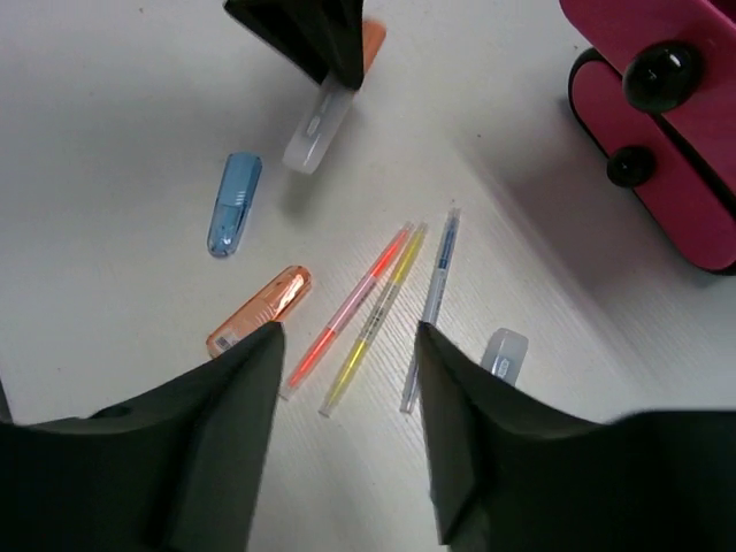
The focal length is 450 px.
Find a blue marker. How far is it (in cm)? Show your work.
Location: (235, 204)
Edge pixels: (218, 257), (247, 153)
Size in the image = √((247 - 218)² + (257 - 153)²) = 108 px
True size ≈ 8.6 cm
Depth = focal length × true size / size in the image = 450 × 8.6 / 108 = 35.8 cm
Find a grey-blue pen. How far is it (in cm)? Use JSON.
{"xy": [432, 297], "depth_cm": 31.7}
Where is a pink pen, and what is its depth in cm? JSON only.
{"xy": [351, 300], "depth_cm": 31.5}
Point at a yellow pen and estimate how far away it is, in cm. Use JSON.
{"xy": [380, 312], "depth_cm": 31.2}
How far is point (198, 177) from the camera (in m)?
0.358
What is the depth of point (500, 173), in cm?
35.9
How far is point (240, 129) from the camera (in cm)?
37.5
